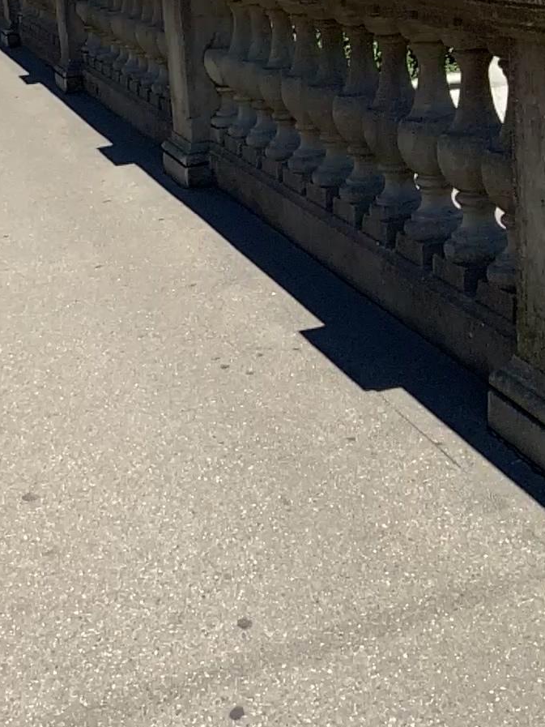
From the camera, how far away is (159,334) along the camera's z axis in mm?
3912

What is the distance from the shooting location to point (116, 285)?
4.37 metres

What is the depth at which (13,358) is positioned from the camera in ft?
12.5

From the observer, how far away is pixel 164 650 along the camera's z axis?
235cm

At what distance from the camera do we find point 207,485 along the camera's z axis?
2.94m

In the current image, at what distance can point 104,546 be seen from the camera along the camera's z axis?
107 inches

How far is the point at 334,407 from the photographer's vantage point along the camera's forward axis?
10.9 ft

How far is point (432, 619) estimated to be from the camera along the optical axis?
2.37m

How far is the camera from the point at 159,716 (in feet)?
7.12
